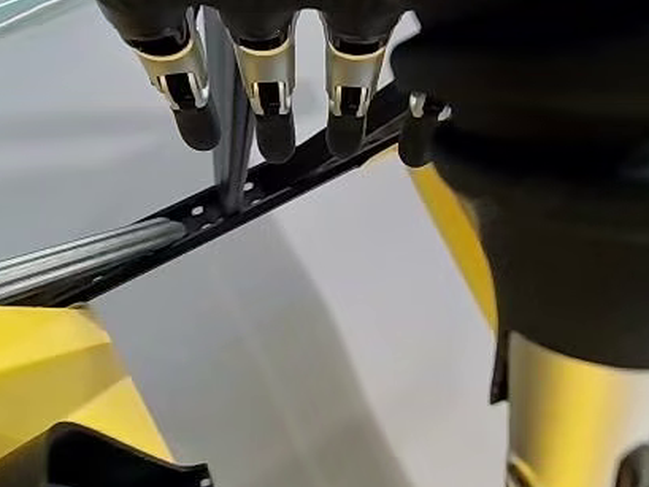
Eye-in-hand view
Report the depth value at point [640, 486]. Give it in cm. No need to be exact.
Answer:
7 cm
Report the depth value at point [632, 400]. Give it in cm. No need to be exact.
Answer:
6 cm
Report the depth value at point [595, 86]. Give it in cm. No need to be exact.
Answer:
5 cm
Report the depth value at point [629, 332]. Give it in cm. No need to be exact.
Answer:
6 cm
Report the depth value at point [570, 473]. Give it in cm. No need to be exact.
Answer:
7 cm
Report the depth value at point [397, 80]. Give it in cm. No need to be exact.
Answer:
7 cm
